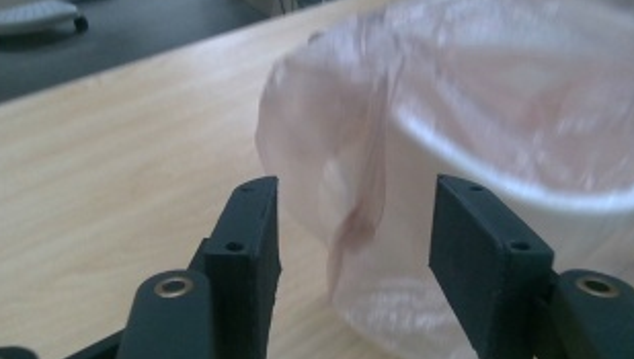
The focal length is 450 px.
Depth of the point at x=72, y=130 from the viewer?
Approximately 386 mm.

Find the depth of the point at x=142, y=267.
Approximately 281 mm.

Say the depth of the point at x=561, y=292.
Approximately 66 mm.

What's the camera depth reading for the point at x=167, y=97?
Approximately 422 mm.

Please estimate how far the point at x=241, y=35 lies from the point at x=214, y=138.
Approximately 188 mm.

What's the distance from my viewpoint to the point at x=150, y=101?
Approximately 417 mm.

